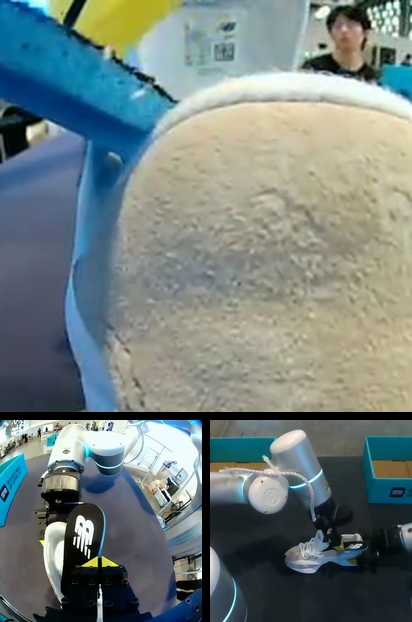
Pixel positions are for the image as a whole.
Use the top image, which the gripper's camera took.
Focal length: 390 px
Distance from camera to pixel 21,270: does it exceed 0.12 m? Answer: yes
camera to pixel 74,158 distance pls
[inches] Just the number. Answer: 21.3
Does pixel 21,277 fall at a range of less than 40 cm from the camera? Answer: yes
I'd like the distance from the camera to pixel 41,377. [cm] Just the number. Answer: 15.2
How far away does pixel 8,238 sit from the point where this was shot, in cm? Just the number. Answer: 29.5
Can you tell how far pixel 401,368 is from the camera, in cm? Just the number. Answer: 4.8
